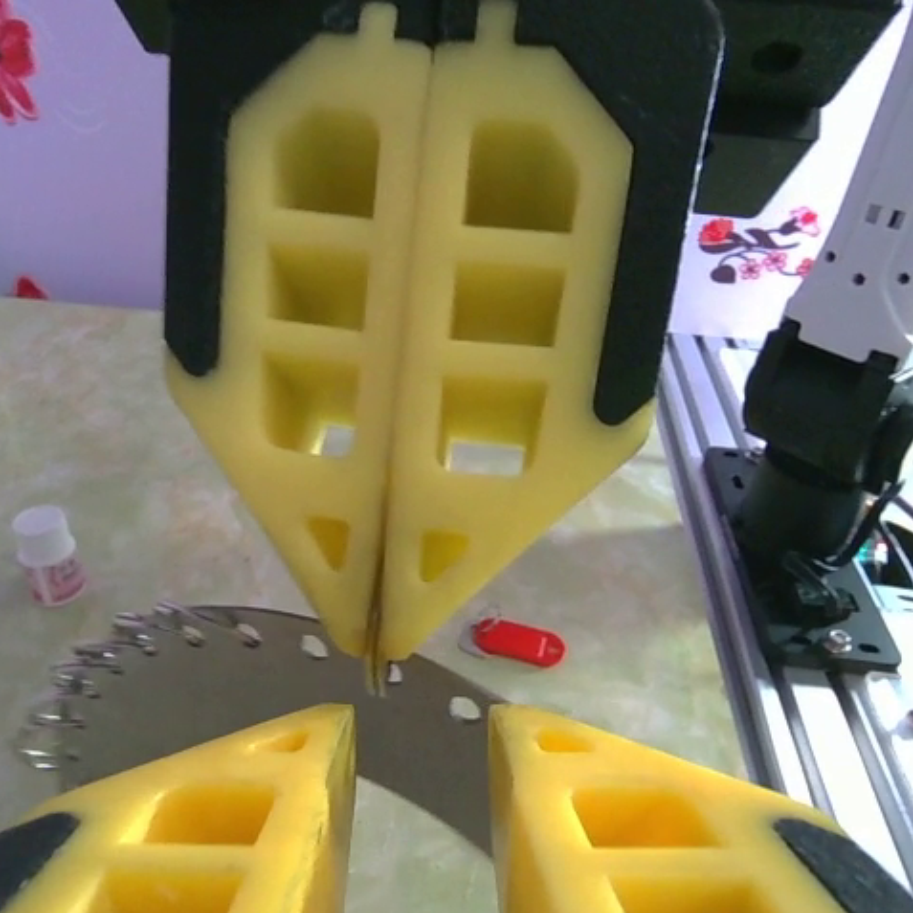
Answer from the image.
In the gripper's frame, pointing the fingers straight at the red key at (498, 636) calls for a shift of 4 centimetres to the right and 21 centimetres down.
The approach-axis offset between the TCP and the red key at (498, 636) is 24 centimetres.
